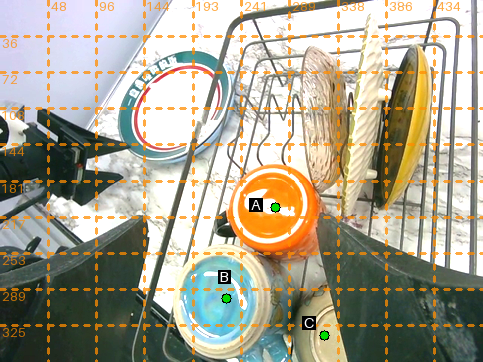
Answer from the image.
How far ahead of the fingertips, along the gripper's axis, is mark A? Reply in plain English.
Close to 7.2 cm.
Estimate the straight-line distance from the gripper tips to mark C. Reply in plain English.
I estimate 15.3 cm.
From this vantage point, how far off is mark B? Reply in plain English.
That's 22.3 cm.
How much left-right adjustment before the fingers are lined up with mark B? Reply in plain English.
Close to 0.7 cm to the left.
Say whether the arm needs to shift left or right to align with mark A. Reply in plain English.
Looks like right.
